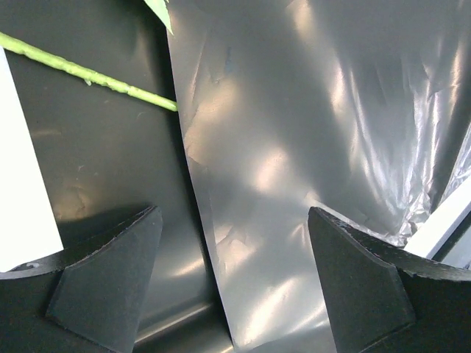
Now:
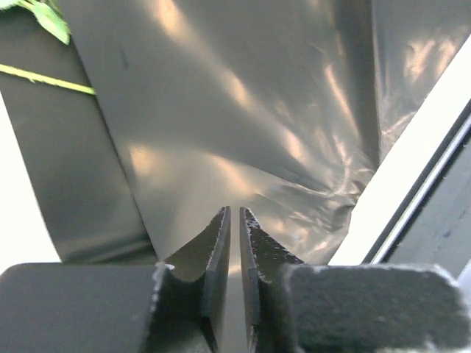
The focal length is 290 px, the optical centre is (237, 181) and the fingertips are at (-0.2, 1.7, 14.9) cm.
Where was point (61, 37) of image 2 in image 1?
[161, 16]
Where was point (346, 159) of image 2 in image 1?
[411, 202]
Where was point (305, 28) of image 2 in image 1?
[426, 48]
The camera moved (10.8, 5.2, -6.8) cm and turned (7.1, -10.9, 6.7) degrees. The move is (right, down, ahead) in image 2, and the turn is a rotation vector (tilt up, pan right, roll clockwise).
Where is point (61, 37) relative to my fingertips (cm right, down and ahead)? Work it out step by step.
In image 1: (161, 16)
Lens distortion: small
Corrected for the turn = (161, 16) rotated by (-7.1, 10.9, -6.7) degrees = (205, 71)
Disparity in x = 205 - 61 = 144 px
Pixels from centre = 205 - 237 = -32 px
Depth = (focal length · move right - pixels from centre · move ahead) / disparity = (290 · 10.8 - (-32) · (-6.8)) / 144 = (3132 - 217.6) / 144 = 2914.4 / 144 = 20.2 cm
Right of the camera ≈ -12.4 cm
Down from the camera ≈ -10.1 cm
Offset = (right, down, depth) - fingertips = (-12.4, -10.1, 20.2) - (-0.2, 1.7, 14.9) = (-12.2, -11.8, 5.3) cm
Between the fingers? no
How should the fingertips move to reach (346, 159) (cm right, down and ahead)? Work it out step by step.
In image 1: (411, 202)
Lens distortion: small
Corrected for the turn = (411, 202) rotated by (-7.1, 10.9, -6.7) degrees = (504, 217)
Disparity in x = 504 - 346 = 158 px
Pixels from centre = 504 - 237 = 267 px
Depth = (focal length · move right - pixels from centre · move ahead) / disparity = (290 · 10.8 - 267 · (-6.8)) / 158 = (3132 - (-1815.6)) / 158 = 4947.6 / 158 = 31.3 cm
Right of the camera ≈ 11.9 cm
Down from the camera ≈ -2.3 cm
Offset = (right, down, depth) - fingertips = (11.9, -2.3, 31.3) - (-0.2, 1.7, 14.9) = (12.1, -4.0, 16.4) cm
Between the fingers? no
